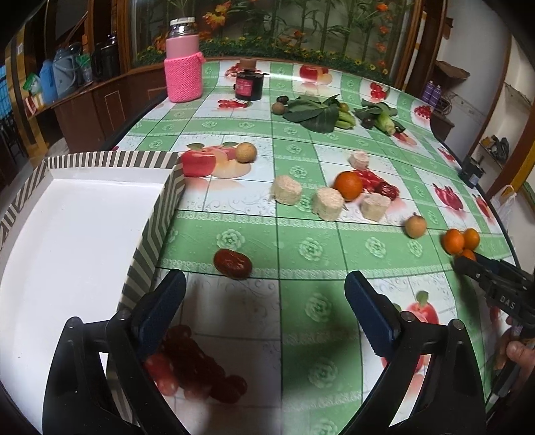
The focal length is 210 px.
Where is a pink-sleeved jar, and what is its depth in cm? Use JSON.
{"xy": [183, 62], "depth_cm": 28.0}
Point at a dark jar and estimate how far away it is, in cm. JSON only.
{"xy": [249, 84], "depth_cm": 34.0}
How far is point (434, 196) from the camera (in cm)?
24.6
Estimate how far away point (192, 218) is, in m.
0.176
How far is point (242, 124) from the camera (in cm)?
29.3
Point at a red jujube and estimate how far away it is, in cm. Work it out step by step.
Location: (232, 263)
Edges: (213, 257), (251, 272)
Span in pixels = √((251 - 213)² + (272 - 257)²) = 41 px
Real span ≈ 2.8 cm
Depth = focal length × real span / span in pixels = 210 × 2.8 / 41 = 14.3 cm
